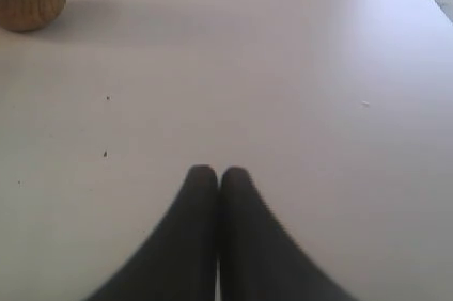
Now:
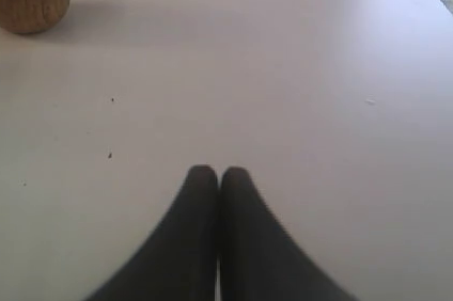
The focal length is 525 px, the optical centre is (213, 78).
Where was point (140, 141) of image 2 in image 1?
[135, 140]
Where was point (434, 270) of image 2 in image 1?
[428, 272]
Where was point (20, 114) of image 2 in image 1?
[15, 112]
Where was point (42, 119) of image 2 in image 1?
[37, 116]
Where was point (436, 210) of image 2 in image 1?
[430, 212]
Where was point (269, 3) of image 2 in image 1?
[266, 4]
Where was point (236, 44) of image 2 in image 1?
[233, 44]
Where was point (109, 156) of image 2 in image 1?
[104, 155]
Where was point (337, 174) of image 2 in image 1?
[332, 175]
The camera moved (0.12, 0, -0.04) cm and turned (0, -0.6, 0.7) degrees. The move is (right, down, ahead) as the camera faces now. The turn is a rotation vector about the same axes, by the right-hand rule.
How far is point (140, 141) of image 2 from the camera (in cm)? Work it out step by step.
In image 1: (135, 140)
Lens distortion: small
Without the rotation = (135, 140) rotated by (0, 0.6, -0.7) degrees = (141, 141)
Shift in x = 141 − 140 = 1 px, too small to triangulate
Estimated depth ≈ 36.3 cm
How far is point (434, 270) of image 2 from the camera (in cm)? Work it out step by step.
In image 1: (428, 272)
Lens distortion: small
Without the rotation = (428, 272) rotated by (0, 0.6, -0.7) degrees = (437, 270)
Shift in x = 437 − 434 = 3 px, too small to triangulate
Estimated depth ≈ 29.2 cm
